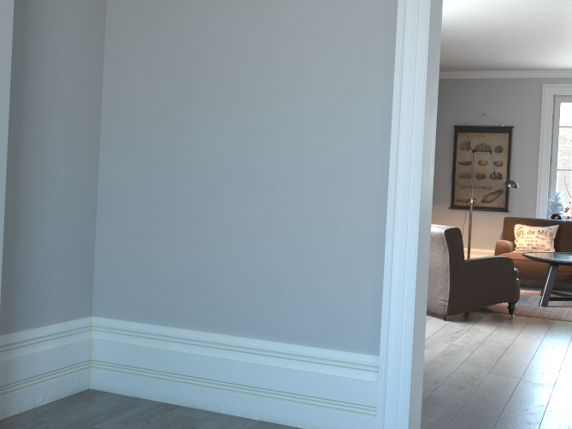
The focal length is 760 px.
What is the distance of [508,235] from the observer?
940 centimetres

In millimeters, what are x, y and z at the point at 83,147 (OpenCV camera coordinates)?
(-994, -330, 3723)

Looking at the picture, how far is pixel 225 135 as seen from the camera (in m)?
3.55

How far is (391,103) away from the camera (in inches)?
127

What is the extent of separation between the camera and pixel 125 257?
378 cm

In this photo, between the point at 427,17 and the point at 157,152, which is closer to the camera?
the point at 427,17

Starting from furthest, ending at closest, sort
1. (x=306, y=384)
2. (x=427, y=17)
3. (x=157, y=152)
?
(x=157, y=152), (x=306, y=384), (x=427, y=17)

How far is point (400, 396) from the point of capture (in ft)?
10.5

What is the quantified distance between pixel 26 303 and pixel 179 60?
1.34 meters

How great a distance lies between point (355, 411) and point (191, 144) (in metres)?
1.44

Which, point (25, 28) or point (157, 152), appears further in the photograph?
point (157, 152)

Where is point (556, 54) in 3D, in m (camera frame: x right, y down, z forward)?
(3.11, -1.84, 8.64)

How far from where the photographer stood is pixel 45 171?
3.49 m

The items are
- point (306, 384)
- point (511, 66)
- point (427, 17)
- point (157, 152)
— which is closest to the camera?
point (427, 17)

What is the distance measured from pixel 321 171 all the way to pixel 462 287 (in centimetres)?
340

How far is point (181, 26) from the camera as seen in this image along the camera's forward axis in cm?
364

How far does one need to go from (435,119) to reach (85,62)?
171 cm

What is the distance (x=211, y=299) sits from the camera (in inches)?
141

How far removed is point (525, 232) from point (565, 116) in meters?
1.74

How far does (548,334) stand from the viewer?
5.98 meters

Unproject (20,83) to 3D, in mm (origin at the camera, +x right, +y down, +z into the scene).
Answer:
(-1159, -574, 3314)

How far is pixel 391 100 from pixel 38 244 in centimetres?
172
